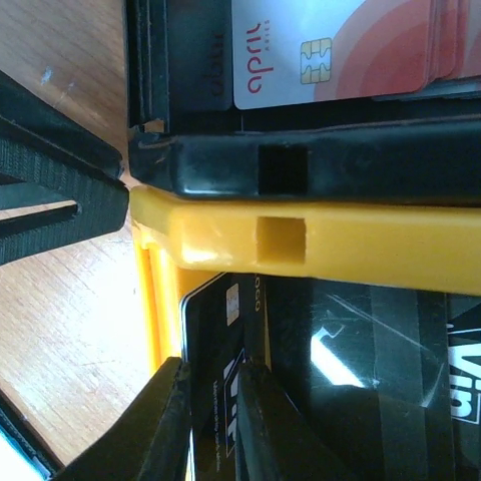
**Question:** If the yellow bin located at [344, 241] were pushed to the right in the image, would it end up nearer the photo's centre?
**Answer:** No.

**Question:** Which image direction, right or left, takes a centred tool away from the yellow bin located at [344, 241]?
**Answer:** Left.

